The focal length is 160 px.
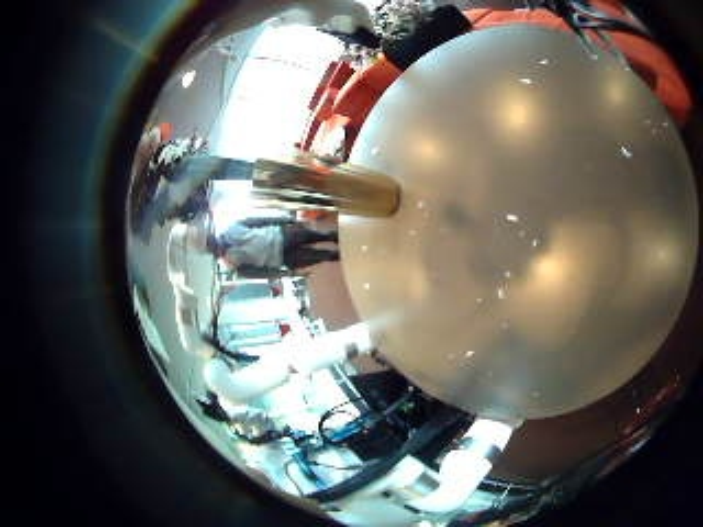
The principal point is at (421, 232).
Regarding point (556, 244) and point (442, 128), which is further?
point (442, 128)

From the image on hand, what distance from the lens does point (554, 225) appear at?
0.570ft

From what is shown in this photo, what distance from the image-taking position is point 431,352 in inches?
11.44

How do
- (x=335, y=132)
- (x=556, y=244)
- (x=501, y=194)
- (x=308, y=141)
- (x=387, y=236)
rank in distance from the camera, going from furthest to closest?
1. (x=308, y=141)
2. (x=335, y=132)
3. (x=387, y=236)
4. (x=501, y=194)
5. (x=556, y=244)

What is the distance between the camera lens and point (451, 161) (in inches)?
10.81

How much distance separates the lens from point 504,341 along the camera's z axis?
20.4 centimetres

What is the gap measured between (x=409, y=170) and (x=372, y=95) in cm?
135.6

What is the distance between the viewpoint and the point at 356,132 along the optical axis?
5.279ft

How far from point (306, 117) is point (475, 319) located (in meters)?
5.767

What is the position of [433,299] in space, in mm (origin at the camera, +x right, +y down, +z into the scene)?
(22, 126, 292)

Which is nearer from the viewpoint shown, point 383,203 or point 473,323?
point 473,323

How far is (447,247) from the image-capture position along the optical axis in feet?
0.913

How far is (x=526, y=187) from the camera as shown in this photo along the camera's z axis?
0.198m

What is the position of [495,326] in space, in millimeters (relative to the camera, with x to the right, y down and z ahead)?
(111, 143, 216)

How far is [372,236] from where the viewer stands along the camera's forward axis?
0.421 m

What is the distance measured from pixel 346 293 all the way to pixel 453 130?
7.774 feet

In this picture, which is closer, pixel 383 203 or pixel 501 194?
pixel 501 194

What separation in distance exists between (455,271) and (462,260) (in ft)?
0.073

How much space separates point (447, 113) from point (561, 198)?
257 mm

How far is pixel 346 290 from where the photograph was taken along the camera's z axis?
2.076m

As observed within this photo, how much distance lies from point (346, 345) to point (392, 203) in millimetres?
429

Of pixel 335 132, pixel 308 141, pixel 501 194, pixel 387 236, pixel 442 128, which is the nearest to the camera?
pixel 501 194

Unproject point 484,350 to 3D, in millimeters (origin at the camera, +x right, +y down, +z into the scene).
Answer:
(101, 193, 222)
